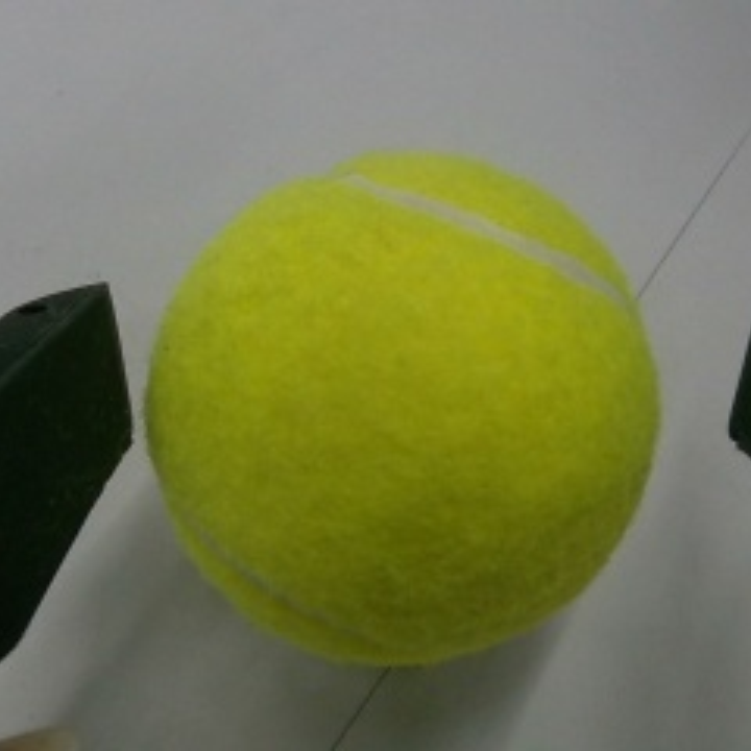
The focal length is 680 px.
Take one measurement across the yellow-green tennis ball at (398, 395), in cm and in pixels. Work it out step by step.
Actual size ≈ 5.3 cm
Endpoints: (325, 176), (482, 645)
Size in the image = sqrt((482 - 325)^2 + (645 - 176)^2) = 495 px
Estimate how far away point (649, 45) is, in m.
0.182
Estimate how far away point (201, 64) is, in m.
0.157
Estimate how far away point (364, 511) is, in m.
0.062
